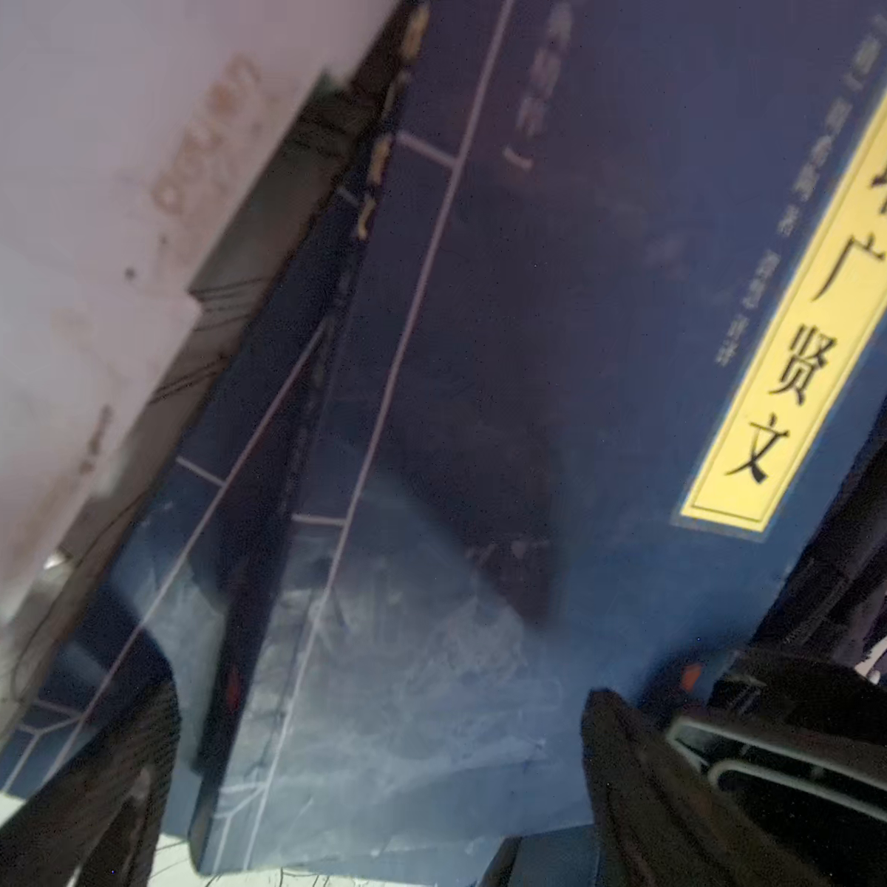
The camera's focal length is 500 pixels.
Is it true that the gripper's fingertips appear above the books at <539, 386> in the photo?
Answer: no
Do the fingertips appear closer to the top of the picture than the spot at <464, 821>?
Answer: yes
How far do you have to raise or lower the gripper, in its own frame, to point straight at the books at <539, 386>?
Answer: up 58mm
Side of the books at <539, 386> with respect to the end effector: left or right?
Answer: right
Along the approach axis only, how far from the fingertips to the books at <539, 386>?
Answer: approx. 12mm
